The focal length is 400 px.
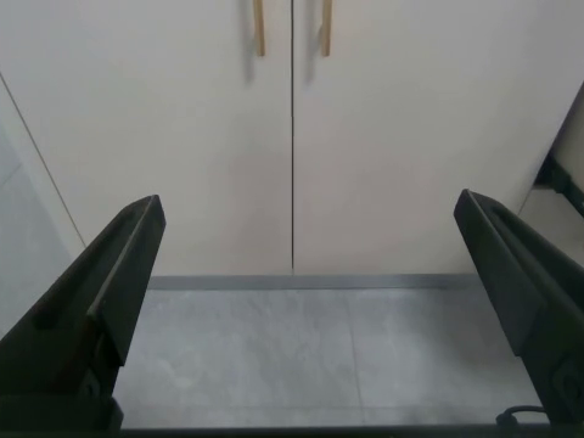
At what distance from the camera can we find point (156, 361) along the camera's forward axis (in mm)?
823

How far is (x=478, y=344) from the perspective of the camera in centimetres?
85.6

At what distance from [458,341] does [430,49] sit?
61.9cm

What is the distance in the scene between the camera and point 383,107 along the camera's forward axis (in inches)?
23.31

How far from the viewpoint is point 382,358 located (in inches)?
32.89

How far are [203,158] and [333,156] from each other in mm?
212

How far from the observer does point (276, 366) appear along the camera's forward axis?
821mm

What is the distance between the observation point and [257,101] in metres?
0.58

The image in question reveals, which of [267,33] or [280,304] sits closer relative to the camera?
[267,33]

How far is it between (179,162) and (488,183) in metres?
0.53

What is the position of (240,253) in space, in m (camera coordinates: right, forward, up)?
(-0.104, 0.799, -0.070)

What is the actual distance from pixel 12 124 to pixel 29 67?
0.10 metres

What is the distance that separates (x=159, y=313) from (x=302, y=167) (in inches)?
19.83

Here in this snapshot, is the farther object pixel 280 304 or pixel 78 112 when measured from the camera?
pixel 280 304

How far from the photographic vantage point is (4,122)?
57.5 centimetres

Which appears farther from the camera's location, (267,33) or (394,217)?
(394,217)

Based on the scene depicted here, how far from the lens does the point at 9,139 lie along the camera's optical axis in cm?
59.4

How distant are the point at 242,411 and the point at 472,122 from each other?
655mm

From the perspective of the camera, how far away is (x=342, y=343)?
85.6cm

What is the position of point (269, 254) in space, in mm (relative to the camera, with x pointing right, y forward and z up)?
(-46, 807, -73)

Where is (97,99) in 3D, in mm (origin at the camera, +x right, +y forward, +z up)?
(-279, 562, 173)
